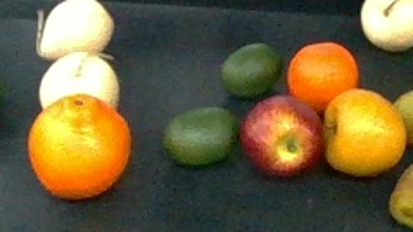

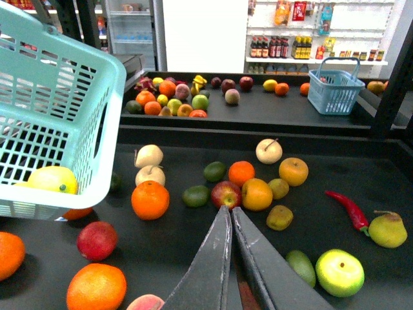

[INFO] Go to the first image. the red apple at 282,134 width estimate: 7.9 cm
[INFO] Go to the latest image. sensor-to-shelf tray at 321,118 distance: 127.1 cm
